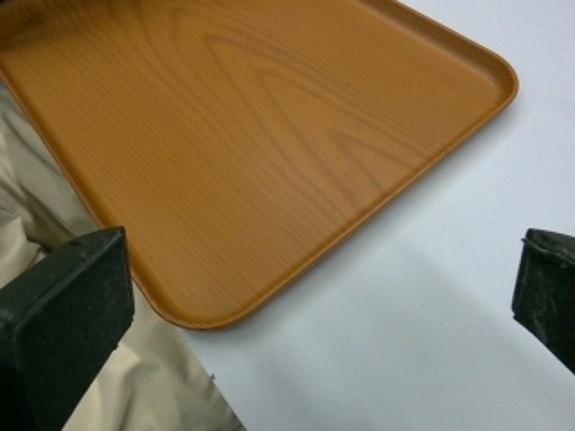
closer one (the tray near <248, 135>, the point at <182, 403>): the point at <182, 403>
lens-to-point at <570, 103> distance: 0.250 meters
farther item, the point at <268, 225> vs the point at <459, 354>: the point at <268, 225>
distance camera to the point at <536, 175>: 0.223 meters
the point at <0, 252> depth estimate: 0.278 meters
